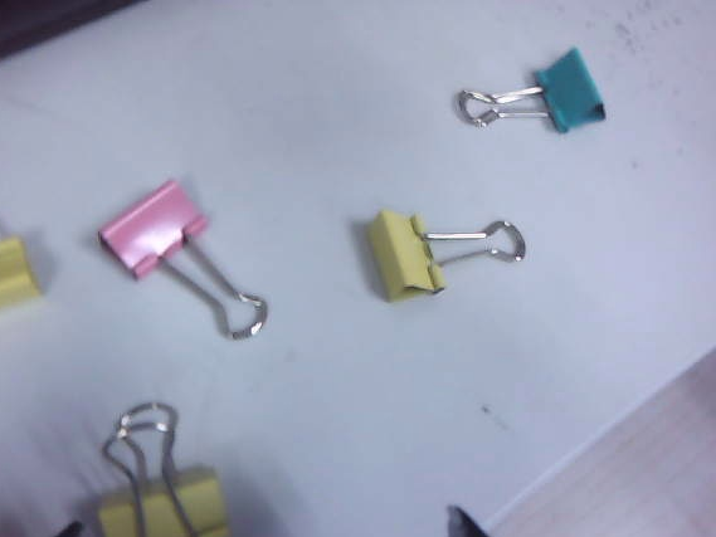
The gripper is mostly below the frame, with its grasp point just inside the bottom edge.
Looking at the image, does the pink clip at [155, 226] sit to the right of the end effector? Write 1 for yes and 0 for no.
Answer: 0
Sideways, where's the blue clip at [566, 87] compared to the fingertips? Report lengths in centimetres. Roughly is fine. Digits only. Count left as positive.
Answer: -9
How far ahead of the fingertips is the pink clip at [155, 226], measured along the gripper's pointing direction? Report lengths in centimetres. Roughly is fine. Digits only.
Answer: 8
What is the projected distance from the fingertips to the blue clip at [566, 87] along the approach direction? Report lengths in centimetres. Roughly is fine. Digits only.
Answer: 14
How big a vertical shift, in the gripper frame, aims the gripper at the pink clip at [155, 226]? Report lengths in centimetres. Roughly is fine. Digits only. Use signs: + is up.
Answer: +2
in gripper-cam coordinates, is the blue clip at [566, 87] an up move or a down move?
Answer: up
